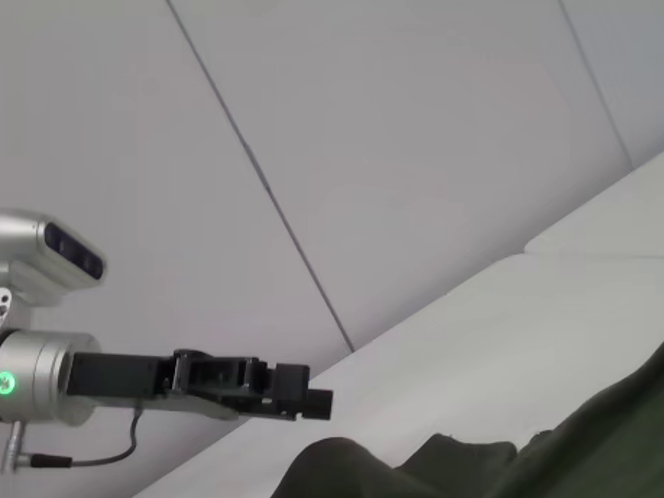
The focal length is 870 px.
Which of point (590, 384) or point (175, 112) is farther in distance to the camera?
point (175, 112)

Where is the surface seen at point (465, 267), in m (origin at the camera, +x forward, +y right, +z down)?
(0.940, 0.143, 0.020)

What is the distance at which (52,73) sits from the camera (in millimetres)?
800

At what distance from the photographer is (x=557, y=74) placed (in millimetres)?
960

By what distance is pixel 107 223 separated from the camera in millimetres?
826

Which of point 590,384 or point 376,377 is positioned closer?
point 590,384

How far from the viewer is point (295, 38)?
0.87 m

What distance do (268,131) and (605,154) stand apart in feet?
1.28

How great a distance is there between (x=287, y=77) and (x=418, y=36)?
0.15 m

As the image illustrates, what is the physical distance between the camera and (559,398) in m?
0.57

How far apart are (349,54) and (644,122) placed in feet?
1.19

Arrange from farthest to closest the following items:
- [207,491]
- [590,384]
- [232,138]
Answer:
[232,138], [207,491], [590,384]

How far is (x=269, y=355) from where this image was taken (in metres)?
0.88

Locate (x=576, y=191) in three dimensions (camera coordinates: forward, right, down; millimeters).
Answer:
(976, 275, -64)

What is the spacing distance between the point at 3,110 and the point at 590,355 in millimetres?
541

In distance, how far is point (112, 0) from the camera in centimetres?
81.0

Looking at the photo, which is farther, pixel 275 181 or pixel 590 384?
pixel 275 181

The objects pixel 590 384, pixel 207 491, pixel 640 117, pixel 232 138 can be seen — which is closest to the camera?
pixel 590 384

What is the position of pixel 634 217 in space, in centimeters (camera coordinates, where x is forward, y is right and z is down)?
(83.0, 28.8, -3.0)

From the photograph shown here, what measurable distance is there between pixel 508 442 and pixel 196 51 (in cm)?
49.0

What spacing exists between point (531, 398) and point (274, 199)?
0.38 meters

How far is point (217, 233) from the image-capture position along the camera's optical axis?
85.9 centimetres

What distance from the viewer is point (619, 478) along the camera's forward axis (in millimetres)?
435
